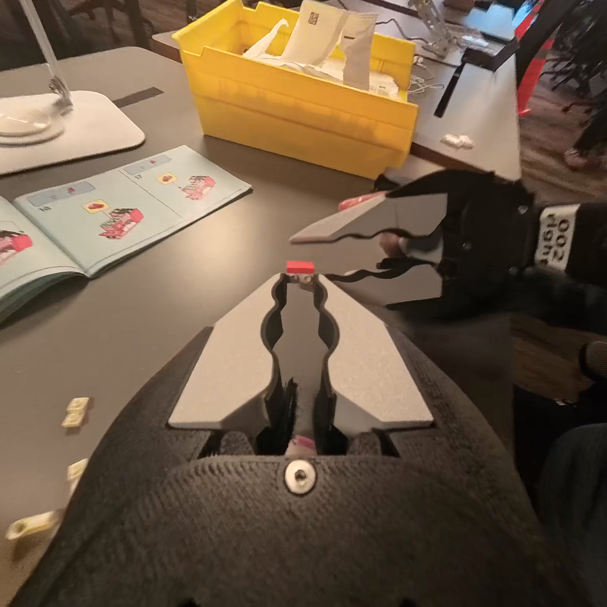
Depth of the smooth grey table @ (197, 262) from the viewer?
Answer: Depth: 24.3 cm.
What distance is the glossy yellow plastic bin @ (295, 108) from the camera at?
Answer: About 30.8 cm from the camera.
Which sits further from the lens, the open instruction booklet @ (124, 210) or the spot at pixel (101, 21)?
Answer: The spot at pixel (101, 21), it's more distant.
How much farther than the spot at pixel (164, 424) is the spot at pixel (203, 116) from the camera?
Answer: Something like 27.9 cm.
